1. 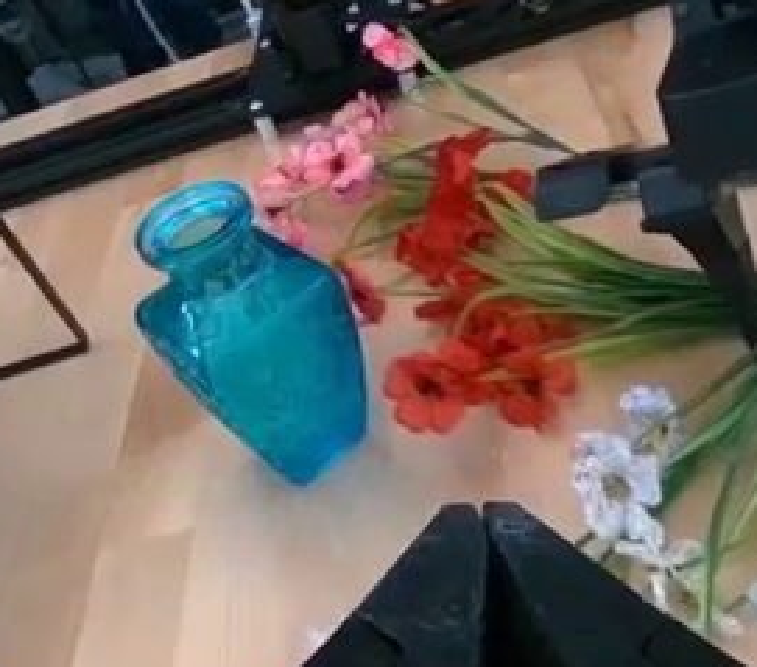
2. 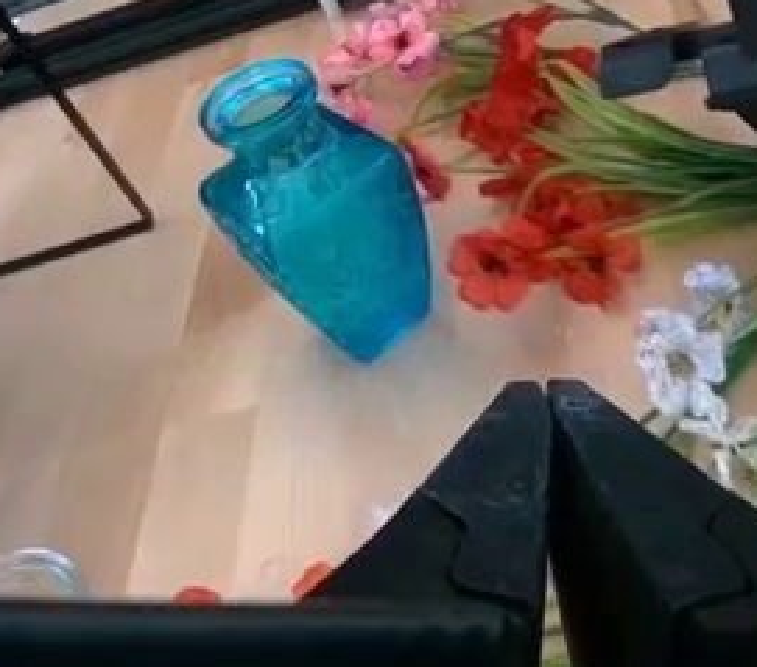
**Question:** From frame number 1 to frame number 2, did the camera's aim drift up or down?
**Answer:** down

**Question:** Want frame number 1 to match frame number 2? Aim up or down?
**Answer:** down

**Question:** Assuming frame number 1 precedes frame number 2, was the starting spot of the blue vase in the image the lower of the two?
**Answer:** yes

